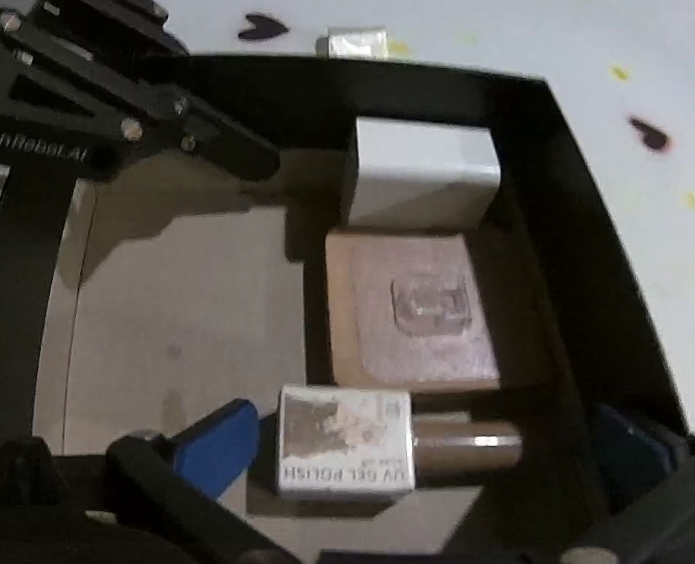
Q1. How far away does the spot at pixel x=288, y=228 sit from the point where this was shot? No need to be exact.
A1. 0.21 meters

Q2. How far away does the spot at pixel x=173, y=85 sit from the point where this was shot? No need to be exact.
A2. 0.17 meters

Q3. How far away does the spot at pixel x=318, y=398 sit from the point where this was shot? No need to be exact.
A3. 0.16 meters

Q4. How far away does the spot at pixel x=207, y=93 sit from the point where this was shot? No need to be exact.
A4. 0.17 meters

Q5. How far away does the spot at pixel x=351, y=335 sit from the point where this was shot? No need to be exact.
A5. 0.18 meters

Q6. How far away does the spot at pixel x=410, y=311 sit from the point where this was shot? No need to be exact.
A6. 0.18 meters

